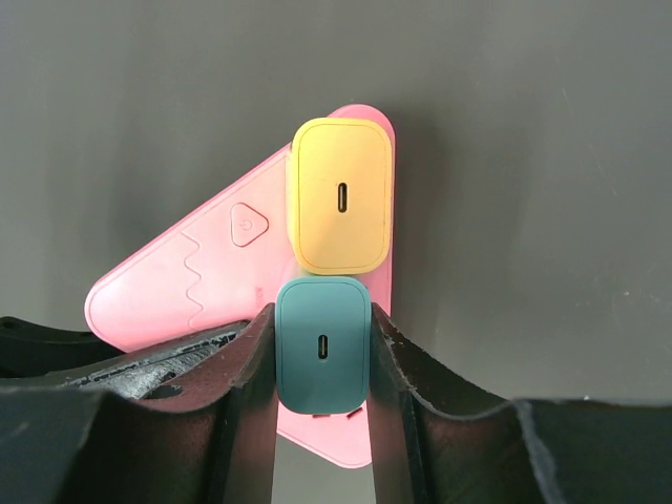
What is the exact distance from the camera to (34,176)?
29.6 cm

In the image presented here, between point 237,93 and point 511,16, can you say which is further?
point 237,93

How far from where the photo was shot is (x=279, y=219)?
0.486 feet

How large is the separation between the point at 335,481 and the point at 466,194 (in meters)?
0.13

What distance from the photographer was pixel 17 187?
308mm

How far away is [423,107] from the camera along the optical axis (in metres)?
0.17

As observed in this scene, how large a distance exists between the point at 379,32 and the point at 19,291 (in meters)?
0.34

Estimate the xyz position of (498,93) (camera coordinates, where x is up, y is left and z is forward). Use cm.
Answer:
(6.2, -6.2, 15.7)

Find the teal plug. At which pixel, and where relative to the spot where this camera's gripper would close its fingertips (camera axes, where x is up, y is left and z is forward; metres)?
(322, 337), offset (-0.001, 0.000, -0.042)

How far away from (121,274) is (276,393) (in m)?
0.10

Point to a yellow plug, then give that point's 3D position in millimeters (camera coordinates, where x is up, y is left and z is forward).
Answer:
(339, 194), at (17, -1, 114)

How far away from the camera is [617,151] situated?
14.3 centimetres

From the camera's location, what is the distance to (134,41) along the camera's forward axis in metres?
0.23

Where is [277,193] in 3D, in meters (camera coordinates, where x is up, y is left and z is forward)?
(0.022, 0.021, 0.146)

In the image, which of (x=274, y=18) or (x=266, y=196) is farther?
(x=274, y=18)

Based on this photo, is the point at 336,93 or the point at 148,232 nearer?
the point at 336,93

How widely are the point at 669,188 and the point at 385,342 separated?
0.383 feet

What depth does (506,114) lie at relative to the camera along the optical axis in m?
0.16

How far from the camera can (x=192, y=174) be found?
0.23 metres

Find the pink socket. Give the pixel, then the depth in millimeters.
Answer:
[177, 285], 149 millimeters
